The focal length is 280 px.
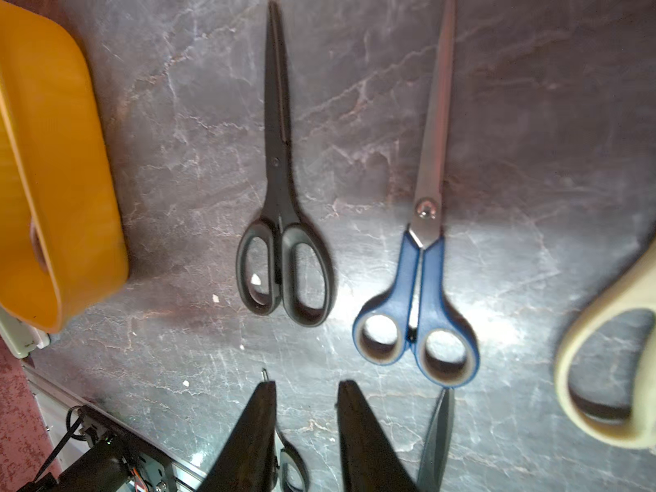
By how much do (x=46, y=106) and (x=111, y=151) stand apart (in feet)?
0.169

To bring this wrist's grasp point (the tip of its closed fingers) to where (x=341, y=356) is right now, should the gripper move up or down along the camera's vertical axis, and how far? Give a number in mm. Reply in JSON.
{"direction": "down", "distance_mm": 21}

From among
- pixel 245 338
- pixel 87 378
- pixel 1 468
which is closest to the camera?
pixel 245 338

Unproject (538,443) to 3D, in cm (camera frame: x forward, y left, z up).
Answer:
(15.9, -11.0, -9.8)

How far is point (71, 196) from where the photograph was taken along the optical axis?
0.195m

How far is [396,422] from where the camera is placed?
189 mm

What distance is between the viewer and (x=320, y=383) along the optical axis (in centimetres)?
20.5

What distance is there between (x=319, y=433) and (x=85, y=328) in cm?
32.9

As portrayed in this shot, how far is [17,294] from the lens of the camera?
24.6cm

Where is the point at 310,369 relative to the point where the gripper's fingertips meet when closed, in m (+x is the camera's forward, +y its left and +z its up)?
(0.109, 0.005, -0.035)

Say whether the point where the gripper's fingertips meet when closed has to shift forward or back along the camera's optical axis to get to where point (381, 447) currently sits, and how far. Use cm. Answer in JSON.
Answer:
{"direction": "back", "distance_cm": 2.8}

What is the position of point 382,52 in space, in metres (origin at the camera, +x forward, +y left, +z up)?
(0.133, -0.025, 0.086)

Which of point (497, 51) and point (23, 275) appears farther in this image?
point (23, 275)

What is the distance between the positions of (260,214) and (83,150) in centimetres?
15.9

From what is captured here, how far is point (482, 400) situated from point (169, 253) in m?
0.244

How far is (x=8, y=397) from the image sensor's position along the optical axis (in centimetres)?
46.2

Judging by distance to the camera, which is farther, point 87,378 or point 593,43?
point 87,378

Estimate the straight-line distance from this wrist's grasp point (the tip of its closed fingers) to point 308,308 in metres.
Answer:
0.095

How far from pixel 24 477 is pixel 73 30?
2.526 feet

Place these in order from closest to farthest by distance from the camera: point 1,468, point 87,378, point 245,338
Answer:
point 245,338 → point 87,378 → point 1,468

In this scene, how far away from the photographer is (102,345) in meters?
0.324

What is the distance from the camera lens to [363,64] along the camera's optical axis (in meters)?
0.137

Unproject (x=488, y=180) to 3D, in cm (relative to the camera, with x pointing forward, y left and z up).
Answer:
(13.3, -7.2, 2.8)

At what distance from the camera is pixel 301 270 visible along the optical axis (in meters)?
0.183

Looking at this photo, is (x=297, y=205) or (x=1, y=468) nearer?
(x=297, y=205)

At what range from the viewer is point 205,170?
0.190 m

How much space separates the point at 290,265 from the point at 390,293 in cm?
6.2
